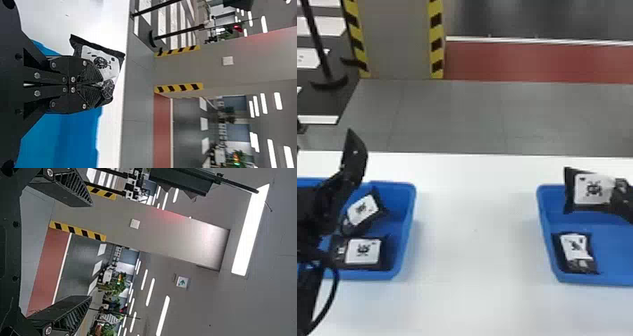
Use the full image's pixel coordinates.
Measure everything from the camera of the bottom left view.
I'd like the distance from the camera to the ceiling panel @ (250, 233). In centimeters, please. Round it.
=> 198 centimeters from the camera.
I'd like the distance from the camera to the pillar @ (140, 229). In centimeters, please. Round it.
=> 221 centimeters from the camera.
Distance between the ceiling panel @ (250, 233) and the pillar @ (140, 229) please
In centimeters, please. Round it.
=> approx 148 centimeters
